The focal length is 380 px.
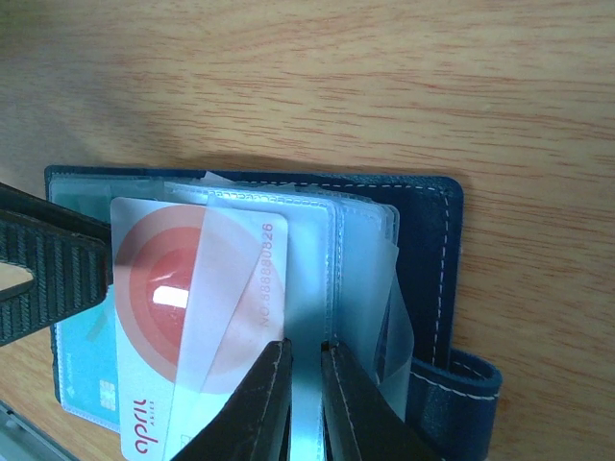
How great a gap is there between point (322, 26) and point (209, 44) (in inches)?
1.44

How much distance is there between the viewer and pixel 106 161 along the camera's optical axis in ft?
0.458

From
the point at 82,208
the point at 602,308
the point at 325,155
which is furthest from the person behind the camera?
the point at 82,208

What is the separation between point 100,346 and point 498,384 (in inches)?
5.00

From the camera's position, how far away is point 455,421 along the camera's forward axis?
76 mm

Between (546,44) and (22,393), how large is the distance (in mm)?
261

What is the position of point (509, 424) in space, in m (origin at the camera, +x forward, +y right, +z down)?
(0.087, 0.048, 0.046)

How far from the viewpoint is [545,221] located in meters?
0.078

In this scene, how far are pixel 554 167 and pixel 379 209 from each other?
0.119ft

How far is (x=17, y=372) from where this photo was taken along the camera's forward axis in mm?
195

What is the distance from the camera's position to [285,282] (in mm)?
92

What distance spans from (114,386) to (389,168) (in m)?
0.120

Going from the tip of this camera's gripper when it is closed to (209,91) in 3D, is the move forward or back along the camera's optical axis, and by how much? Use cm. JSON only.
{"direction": "forward", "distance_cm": 1.8}

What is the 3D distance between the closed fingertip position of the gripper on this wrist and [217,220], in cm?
4.2

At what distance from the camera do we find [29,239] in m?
0.085

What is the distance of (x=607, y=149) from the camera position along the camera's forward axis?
0.072 m

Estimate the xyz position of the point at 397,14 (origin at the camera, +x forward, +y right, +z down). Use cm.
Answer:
(8.6, 2.1, -4.9)

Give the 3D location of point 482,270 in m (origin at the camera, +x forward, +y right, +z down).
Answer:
(0.085, 0.040, 0.010)

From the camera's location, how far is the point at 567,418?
8.1cm

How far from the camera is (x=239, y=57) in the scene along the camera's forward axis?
10.7 cm

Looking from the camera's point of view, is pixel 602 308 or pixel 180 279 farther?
pixel 180 279

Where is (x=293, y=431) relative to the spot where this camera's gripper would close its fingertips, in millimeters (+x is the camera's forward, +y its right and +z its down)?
(3, -4, 20)

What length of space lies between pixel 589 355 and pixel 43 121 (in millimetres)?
197

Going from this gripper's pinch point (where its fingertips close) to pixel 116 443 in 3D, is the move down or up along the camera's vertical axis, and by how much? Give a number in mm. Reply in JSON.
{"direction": "down", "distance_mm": 60}

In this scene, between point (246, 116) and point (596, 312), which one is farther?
point (246, 116)

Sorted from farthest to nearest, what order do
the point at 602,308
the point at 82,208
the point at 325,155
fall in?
the point at 82,208, the point at 325,155, the point at 602,308
